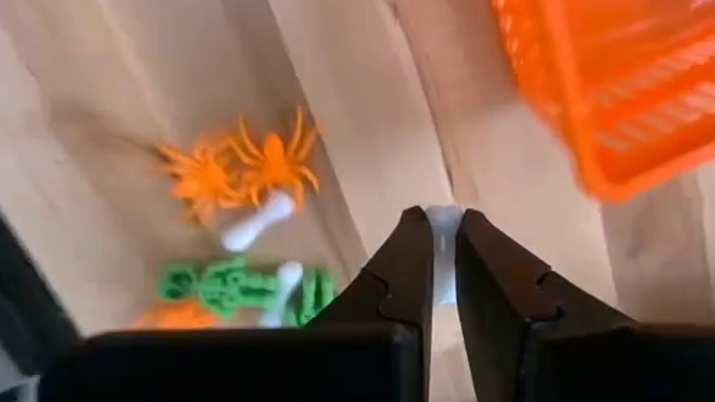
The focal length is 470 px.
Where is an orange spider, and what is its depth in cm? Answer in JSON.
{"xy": [203, 187], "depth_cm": 14.1}
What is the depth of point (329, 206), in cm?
15.2
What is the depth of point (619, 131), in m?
0.129
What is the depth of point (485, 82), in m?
0.153
